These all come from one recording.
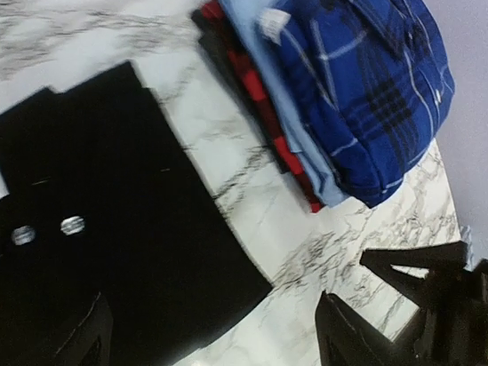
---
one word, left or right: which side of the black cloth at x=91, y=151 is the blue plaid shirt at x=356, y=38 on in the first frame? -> right
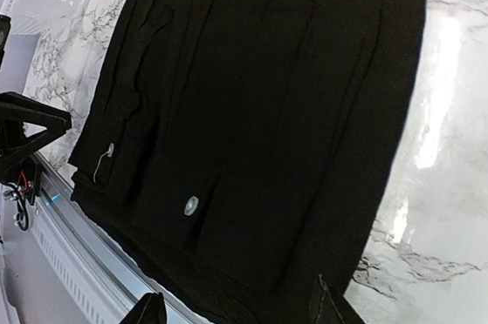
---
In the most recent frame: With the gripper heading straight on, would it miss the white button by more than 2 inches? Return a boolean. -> False
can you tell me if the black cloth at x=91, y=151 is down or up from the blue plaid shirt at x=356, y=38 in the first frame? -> down
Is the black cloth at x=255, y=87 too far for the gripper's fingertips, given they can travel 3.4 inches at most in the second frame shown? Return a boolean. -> True
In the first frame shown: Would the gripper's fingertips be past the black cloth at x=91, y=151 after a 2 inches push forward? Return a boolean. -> False
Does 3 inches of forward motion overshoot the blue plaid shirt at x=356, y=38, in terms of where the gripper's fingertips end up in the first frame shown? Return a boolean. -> False
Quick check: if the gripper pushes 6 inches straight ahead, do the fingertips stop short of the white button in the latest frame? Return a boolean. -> False
